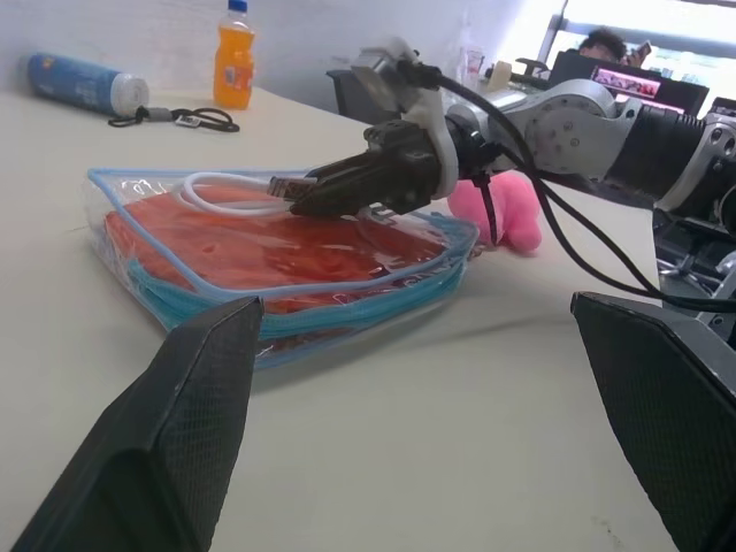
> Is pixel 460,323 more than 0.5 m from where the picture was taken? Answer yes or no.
no
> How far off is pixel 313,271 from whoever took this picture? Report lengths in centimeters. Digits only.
25.1
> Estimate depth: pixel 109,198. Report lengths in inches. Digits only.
10.1
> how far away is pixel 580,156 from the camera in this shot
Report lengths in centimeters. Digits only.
30.9
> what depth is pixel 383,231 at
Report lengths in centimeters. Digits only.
31.9
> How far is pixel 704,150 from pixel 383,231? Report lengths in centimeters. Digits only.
21.1
